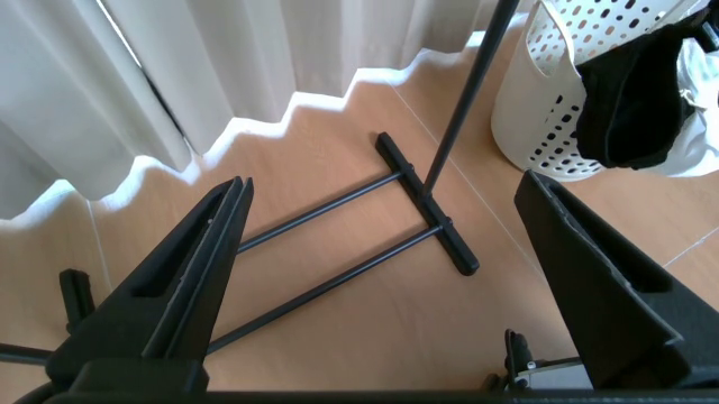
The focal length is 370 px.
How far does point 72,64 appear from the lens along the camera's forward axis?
1.978 ft

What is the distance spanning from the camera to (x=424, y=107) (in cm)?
101.5

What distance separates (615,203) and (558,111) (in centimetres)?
36.3

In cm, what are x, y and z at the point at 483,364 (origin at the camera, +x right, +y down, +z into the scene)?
(25.0, 32.2, 71.3)

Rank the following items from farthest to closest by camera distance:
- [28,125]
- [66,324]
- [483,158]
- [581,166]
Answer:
[483,158] → [581,166] → [66,324] → [28,125]

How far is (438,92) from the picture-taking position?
41.13 inches

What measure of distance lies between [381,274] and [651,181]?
0.745 meters

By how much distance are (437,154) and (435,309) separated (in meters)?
0.320

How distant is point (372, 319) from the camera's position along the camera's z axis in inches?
29.27

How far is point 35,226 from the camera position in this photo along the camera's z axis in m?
0.801

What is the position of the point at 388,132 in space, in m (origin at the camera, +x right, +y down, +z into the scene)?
(0.084, -0.179, 0.966)

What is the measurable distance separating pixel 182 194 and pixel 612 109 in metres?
0.868

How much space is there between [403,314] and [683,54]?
2.282 feet

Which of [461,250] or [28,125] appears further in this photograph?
[461,250]

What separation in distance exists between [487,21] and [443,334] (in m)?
0.896

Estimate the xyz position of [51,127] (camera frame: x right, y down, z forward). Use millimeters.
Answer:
(-535, -128, 636)

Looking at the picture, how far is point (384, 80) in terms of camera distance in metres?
1.050

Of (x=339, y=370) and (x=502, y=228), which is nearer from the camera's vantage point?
(x=339, y=370)

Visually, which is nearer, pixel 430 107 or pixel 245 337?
pixel 245 337

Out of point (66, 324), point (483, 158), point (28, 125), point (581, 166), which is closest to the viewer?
point (28, 125)

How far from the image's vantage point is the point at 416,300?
0.765 m

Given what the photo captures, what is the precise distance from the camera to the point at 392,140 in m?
0.912

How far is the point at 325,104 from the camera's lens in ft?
3.280
